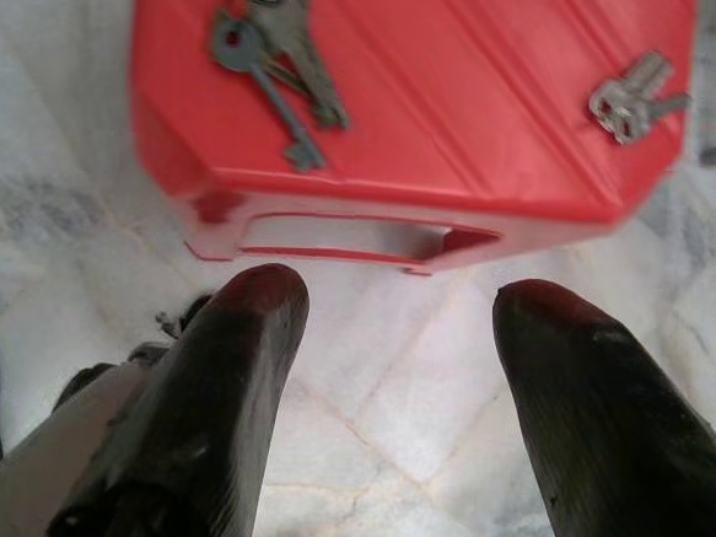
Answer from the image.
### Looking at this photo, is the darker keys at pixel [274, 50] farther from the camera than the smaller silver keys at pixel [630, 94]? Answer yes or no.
no

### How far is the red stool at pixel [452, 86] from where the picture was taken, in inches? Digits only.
8.5

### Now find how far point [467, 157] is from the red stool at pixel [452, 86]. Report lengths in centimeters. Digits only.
3.2

